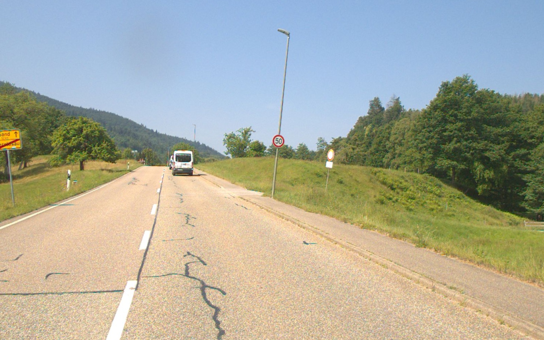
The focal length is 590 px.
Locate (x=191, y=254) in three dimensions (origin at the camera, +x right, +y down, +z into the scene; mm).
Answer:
(-1362, 1364, 9956)

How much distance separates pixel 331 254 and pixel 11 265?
17.2 ft

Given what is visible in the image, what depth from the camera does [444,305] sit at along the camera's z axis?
6.65 m

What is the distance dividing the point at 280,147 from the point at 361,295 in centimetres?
2117

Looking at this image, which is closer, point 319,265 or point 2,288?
point 2,288

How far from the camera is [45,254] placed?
32.9 ft

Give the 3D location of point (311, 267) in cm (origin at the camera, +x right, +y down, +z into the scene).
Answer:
(60, 141, 904)

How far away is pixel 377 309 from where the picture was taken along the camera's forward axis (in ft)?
21.0

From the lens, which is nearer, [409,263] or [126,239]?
[409,263]

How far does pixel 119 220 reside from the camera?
624 inches

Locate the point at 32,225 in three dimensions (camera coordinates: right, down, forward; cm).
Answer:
(-594, 132, 1444)

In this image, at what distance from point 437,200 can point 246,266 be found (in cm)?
6565

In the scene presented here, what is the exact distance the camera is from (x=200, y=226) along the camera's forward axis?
14.5 metres

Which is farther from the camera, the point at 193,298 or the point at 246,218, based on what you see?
the point at 246,218

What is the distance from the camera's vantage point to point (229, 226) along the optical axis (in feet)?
48.5

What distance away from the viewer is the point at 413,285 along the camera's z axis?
7818 mm

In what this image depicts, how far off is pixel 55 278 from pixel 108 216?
9165mm

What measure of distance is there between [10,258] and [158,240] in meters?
3.04

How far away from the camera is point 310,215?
17677 mm

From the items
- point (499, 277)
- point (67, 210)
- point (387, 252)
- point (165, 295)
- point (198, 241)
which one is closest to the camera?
point (165, 295)

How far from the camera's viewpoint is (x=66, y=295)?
688 cm

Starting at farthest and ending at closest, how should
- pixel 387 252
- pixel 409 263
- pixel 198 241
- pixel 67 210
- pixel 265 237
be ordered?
pixel 67 210 > pixel 265 237 > pixel 198 241 > pixel 387 252 > pixel 409 263

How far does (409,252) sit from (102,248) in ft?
18.0
